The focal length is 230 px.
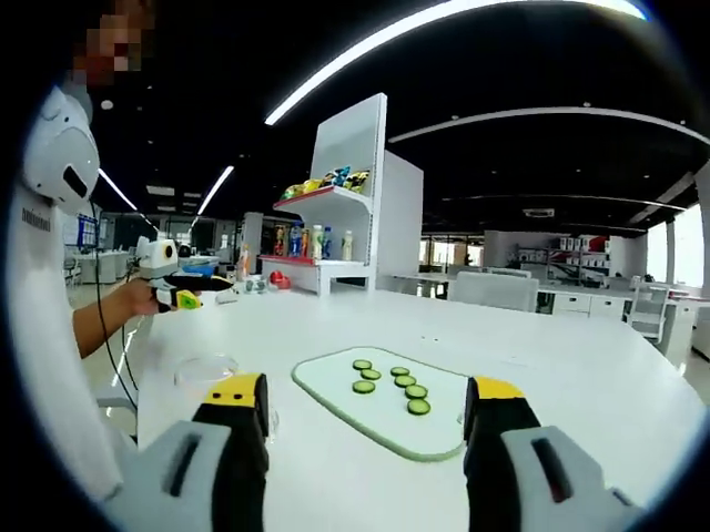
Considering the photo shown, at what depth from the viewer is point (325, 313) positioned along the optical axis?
0.769 m

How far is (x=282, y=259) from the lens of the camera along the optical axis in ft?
4.151

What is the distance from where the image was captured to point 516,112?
1.807 meters

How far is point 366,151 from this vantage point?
136.5 centimetres

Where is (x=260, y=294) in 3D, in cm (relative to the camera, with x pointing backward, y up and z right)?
(-100.5, -12.8, -51.1)

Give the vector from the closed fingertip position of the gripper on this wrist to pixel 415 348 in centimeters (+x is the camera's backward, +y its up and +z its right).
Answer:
(-36.1, -12.6, 9.0)

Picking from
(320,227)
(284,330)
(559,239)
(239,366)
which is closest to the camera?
(239,366)

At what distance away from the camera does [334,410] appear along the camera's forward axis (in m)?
0.251

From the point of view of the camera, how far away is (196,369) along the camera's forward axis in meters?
0.278

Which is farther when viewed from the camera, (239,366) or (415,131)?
(415,131)

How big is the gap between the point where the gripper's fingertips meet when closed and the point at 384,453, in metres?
0.143

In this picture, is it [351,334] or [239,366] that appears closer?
[239,366]

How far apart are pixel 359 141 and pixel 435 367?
1.461m

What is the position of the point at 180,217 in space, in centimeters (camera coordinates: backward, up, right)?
(-495.6, 140.7, -540.8)

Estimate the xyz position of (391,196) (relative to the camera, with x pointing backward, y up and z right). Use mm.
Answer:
(-3162, 982, 302)

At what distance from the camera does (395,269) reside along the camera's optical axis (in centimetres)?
325.0

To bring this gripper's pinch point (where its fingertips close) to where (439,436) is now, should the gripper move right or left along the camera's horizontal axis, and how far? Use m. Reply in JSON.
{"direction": "right", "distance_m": 0.066}

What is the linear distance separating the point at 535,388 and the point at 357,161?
1487 mm

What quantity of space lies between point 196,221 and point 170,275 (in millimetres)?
6939

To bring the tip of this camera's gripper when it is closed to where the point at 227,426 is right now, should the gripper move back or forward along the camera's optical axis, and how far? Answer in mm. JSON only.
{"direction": "back", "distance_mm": 74}

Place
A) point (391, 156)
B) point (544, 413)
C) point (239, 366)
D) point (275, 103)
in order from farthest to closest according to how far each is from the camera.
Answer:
point (391, 156)
point (275, 103)
point (239, 366)
point (544, 413)

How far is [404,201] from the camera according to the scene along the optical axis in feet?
11.115

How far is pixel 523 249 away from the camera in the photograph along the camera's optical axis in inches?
196.34

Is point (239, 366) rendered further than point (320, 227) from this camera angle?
No

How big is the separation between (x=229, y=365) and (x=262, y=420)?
1.112 feet

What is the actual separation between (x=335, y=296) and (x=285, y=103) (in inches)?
92.34

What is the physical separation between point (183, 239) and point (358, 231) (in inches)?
253.56
